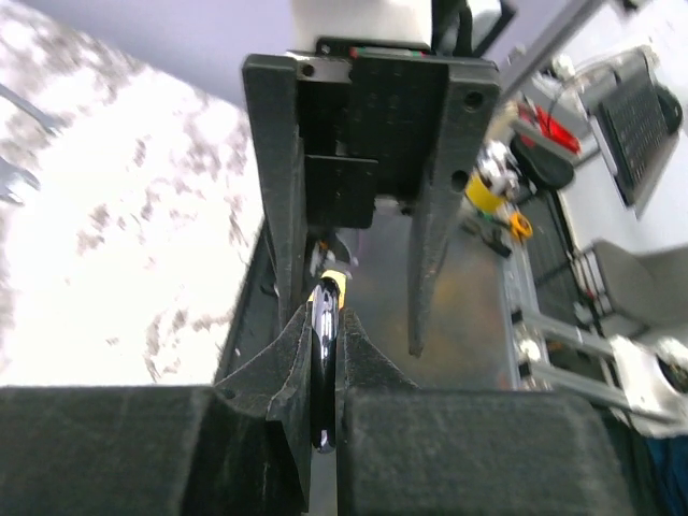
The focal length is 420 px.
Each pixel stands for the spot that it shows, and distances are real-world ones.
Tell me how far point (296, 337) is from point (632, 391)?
95.3cm

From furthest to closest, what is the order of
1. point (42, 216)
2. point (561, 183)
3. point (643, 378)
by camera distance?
1. point (561, 183)
2. point (643, 378)
3. point (42, 216)

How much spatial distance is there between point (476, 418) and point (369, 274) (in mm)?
683

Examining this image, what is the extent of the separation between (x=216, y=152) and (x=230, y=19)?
0.218 metres

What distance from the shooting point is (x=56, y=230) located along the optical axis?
1.693 ft

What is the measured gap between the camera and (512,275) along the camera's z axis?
898mm

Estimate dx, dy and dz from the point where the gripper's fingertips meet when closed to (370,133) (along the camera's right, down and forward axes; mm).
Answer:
(17, -77, 41)

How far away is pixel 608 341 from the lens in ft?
2.952

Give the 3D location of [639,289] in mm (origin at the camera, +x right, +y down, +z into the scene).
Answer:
(1369, 124, 1951)

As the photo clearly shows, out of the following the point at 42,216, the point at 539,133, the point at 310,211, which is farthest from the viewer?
the point at 539,133

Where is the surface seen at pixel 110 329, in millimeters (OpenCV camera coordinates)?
(-277, 78, 489)

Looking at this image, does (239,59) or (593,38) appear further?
(593,38)

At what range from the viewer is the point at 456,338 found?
0.738 m

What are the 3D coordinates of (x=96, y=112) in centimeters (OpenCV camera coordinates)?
(-37.8, -22.7, 62.8)

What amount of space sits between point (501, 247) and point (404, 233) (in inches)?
9.51

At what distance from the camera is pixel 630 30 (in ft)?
9.130

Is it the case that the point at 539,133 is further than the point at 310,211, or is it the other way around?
the point at 539,133

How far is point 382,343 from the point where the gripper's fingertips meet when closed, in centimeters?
52.3

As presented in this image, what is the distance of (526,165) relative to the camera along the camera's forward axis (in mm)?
1724

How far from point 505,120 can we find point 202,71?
73.0 cm

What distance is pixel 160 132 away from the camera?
66.5cm

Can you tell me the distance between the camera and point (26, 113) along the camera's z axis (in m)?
0.574

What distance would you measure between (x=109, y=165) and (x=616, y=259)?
2159mm

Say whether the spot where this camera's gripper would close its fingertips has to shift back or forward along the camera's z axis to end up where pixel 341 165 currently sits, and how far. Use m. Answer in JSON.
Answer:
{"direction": "forward", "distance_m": 0.054}

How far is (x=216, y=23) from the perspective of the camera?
693 millimetres

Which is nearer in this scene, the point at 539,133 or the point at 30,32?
the point at 30,32

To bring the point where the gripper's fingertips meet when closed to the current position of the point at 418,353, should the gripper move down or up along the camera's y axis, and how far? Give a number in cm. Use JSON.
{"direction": "down", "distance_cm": 2.2}
